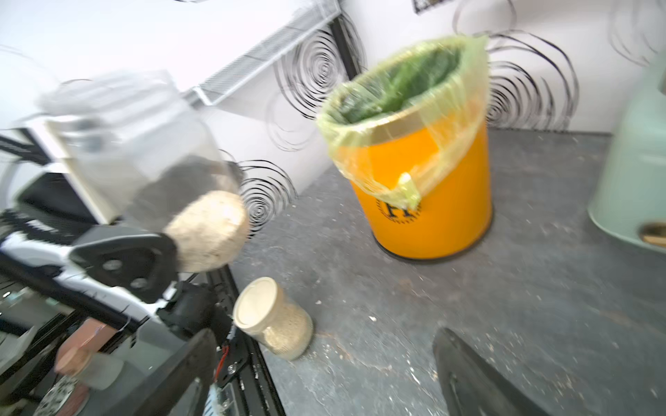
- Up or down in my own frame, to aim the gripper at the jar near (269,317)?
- Move down.
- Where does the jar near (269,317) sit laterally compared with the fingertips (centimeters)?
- That's 8.4 cm to the left.
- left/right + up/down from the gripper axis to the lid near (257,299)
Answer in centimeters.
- Shift 10.8 cm to the left and 19.4 cm down.
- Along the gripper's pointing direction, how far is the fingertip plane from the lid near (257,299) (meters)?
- Looks like 0.200 m.
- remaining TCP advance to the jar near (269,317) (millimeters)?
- 172 mm along the approach axis.
